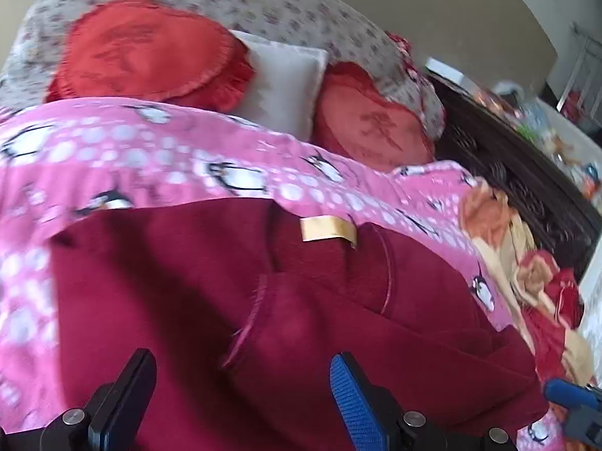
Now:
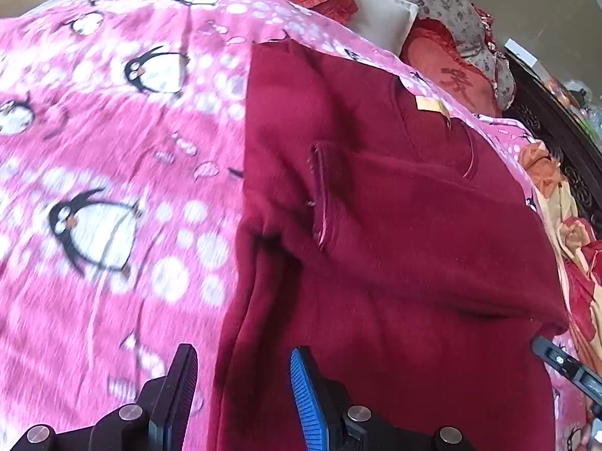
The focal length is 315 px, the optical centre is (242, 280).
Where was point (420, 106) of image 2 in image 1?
[307, 235]
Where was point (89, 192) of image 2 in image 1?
out of view
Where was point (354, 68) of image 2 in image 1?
[201, 214]
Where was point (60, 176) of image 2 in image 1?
out of view
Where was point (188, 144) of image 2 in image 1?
[11, 391]
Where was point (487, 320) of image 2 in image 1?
out of view
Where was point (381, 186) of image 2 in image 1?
[230, 423]
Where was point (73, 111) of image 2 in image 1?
out of view
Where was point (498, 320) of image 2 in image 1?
out of view
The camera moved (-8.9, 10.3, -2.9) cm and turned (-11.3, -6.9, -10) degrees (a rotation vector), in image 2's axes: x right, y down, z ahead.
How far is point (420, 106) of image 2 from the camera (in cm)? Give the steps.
Match in image 1: (307, 235)
Lens distortion: too large to triangulate
Depth by eye ≈ 22.9 cm
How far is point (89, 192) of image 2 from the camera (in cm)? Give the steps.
Match in image 1: out of view, so can't triangulate
Depth by eye ≈ 15.7 cm
